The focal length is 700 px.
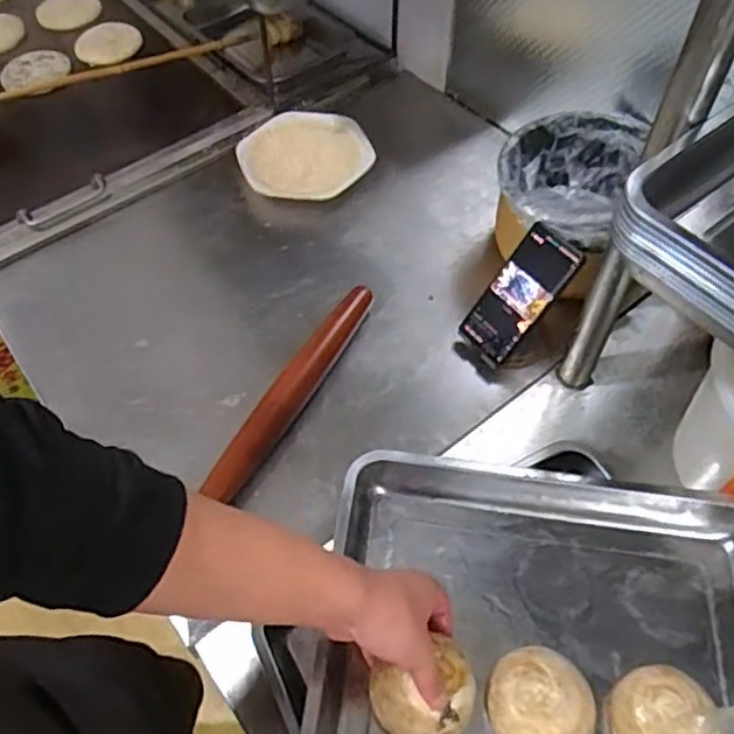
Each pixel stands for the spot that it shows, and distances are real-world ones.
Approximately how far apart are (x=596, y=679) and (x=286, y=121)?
3.340ft

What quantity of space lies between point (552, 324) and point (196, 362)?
475mm

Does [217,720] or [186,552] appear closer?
[186,552]

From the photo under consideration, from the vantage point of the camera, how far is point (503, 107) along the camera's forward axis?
4.388 feet

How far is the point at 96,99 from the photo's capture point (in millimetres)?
1422

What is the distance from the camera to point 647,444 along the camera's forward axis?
0.888 meters

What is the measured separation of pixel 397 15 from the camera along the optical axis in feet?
4.107

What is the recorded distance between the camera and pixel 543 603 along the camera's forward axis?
2.244 feet

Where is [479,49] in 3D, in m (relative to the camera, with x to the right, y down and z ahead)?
(0.203, -0.582, 1.245)

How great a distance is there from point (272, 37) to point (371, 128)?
363mm

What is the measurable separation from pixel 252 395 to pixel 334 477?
155 millimetres

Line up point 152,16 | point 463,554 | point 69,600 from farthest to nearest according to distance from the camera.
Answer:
point 152,16, point 463,554, point 69,600

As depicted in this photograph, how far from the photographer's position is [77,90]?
1.431 m

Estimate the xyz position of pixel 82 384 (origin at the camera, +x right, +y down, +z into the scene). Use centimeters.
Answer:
(-36.8, 2.0, 89.0)

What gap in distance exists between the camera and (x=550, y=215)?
870mm

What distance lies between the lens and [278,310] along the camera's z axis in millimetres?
992

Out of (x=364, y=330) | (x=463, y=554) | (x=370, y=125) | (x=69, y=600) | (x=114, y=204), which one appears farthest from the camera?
(x=370, y=125)

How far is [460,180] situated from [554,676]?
77.4 centimetres

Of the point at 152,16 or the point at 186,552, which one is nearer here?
the point at 186,552

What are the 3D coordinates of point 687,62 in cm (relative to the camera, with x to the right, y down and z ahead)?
(24.3, -23.2, 52.5)

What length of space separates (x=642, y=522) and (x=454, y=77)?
921 millimetres

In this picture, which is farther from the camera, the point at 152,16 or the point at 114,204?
the point at 152,16

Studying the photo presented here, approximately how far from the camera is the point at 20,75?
1426 mm
